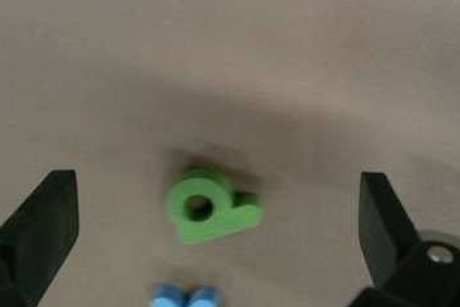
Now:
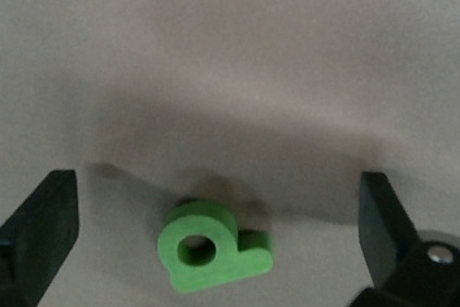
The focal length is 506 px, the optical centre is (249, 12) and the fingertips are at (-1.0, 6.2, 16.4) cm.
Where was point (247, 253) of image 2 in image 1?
[239, 209]
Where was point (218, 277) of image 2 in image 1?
[217, 231]
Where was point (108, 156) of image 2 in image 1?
[125, 132]
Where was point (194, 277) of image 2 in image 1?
[196, 231]
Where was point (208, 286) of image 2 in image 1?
[209, 239]
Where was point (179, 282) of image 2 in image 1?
[184, 236]
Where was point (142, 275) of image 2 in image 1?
[152, 230]
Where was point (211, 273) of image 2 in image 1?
[210, 227]
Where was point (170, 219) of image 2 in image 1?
[176, 182]
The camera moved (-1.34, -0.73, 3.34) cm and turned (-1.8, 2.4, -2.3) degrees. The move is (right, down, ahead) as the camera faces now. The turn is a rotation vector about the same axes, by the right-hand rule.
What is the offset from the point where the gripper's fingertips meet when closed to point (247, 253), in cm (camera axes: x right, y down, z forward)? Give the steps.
In image 1: (239, 209)
Lens distortion: small
Without the rotation = (239, 209) rotated by (1.8, -2.4, 2.3) degrees = (210, 190)
Shift in y = 190 - 253 = -63 px
Pixels from centre = 190 - 12 = 178 px
Depth = (focal length · move down - pixels from centre · move ahead) / shift = (506 · (-0.73) - 178 · 3.34) / (-63) = (-369.38 - 594.52) / (-63) = -963.9 / (-63) = 15.3 cm
Right of the camera = (x - centre x) · depth / focal length = (247 - 249) · 15.3 / 506 = -0.1 cm
Down from the camera = (y - centre y) · depth / focal length = (253 - 12) · 15.3 / 506 = 7.3 cm
Offset = (right, down, depth) - fingertips = (-0.1, 7.3, 15.3) - (-1.0, 6.2, 16.4) = (0.9, 1.1, -1.1) cm
Is that point where the fingertips would close? maybe
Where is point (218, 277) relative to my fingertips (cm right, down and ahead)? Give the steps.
In image 1: (217, 231)
Lens distortion: small
Without the rotation = (217, 231) rotated by (1.8, -2.4, 2.3) degrees = (188, 211)
Shift in y = 211 - 277 = -66 px
Pixels from centre = 211 - 12 = 199 px
Depth = (focal length · move down - pixels from centre · move ahead) / shift = (506 · (-0.73) - 199 · 3.34) / (-66) = (-369.38 - 664.66) / (-66) = -1034.04 / (-66) = 15.7 cm
Right of the camera = (x - centre x) · depth / focal length = (218 - 249) · 15.7 / 506 = -1.0 cm
Down from the camera = (y - centre y) · depth / focal length = (277 - 12) · 15.7 / 506 = 8.2 cm
Offset = (right, down, depth) - fingertips = (-1.0, 8.2, 15.7) - (-1.0, 6.2, 16.4) = (0.0, 2.0, -0.7) cm
Is that point where the fingertips would close? no
